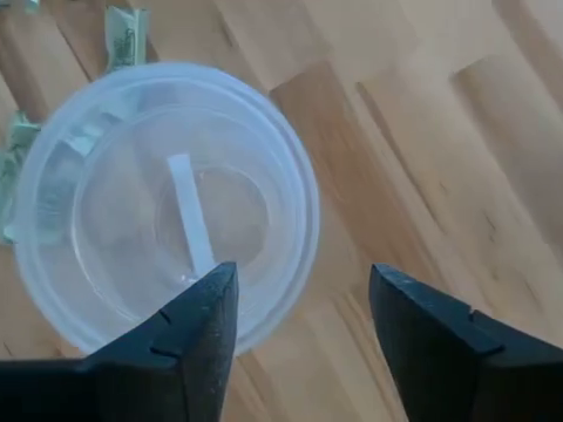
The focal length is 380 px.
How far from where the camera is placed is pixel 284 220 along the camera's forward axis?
213 mm

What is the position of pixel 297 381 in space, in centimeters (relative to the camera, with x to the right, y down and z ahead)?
(0.9, 9.4, 21.0)

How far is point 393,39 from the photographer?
217 mm

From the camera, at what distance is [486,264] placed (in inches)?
8.23

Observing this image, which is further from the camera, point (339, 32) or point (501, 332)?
point (339, 32)

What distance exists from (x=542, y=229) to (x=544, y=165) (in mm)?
35

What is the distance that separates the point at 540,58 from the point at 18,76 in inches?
11.87

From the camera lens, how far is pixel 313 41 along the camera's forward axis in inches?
8.59

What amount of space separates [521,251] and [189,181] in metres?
0.19

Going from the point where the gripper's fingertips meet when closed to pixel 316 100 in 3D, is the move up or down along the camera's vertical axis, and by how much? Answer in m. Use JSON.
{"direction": "up", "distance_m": 0.081}

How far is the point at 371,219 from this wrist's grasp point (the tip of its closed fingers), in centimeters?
11.2

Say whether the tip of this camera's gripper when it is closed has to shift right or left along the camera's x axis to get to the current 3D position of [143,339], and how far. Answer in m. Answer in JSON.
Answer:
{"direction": "left", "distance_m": 0.031}

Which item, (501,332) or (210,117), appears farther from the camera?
(210,117)

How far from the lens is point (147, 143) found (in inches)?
8.61

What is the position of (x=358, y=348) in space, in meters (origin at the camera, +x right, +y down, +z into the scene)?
(0.042, 0.076, 0.210)

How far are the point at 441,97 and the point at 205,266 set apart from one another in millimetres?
162

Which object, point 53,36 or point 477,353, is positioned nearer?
point 477,353

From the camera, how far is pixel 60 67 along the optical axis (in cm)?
22.3

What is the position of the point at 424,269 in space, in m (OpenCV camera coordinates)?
(0.078, 0.032, 0.210)

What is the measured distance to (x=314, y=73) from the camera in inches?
8.56

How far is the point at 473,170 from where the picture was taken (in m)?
0.21

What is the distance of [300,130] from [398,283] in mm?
141

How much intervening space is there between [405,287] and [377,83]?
157 mm

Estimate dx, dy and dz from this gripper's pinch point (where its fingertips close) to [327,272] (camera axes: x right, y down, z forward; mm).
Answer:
(17, 15, 103)

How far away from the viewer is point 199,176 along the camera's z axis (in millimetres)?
217
